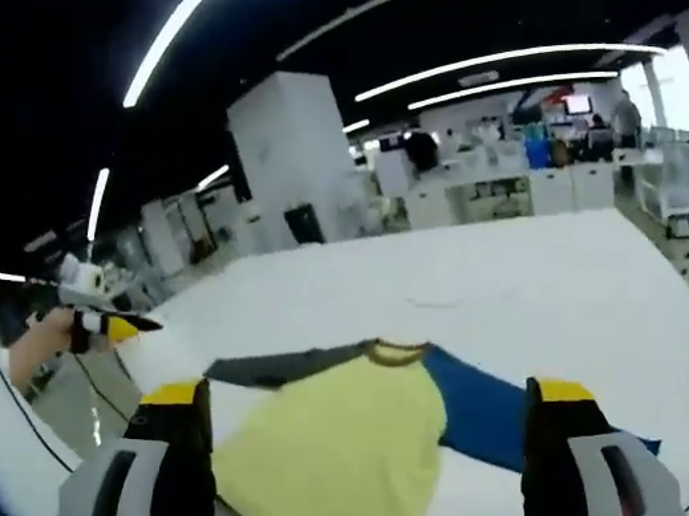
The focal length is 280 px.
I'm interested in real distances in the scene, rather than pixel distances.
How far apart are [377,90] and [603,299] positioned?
5423 mm

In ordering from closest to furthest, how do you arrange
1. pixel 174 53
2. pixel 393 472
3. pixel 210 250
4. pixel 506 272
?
pixel 393 472
pixel 506 272
pixel 174 53
pixel 210 250

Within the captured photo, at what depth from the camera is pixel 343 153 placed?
357.3 centimetres

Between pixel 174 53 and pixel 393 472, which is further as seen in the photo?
pixel 174 53

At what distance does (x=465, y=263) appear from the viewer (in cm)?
78.8

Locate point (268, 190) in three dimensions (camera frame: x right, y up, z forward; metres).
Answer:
(-0.956, 0.844, 3.387)

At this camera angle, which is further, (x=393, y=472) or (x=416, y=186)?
(x=416, y=186)

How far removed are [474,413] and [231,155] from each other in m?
4.007

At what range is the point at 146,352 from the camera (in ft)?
3.012

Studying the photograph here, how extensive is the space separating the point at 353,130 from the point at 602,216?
21.930 feet

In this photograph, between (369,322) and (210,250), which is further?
(210,250)

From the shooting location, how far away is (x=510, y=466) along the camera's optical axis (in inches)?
8.73

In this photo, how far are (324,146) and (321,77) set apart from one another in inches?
45.11

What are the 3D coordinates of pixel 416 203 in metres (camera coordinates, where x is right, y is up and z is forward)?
(0.661, 0.509, 2.532)

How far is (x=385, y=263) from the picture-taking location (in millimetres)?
1010

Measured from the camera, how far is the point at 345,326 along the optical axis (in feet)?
2.253

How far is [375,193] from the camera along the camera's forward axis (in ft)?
9.498

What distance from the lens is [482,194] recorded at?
4.515 meters

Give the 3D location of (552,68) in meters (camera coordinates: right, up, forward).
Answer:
(4.601, 4.379, 3.951)

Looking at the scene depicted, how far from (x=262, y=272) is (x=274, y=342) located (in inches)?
32.20

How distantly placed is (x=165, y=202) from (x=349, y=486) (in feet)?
25.032

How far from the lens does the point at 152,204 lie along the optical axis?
5.804 m

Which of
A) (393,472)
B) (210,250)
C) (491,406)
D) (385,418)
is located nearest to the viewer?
(393,472)
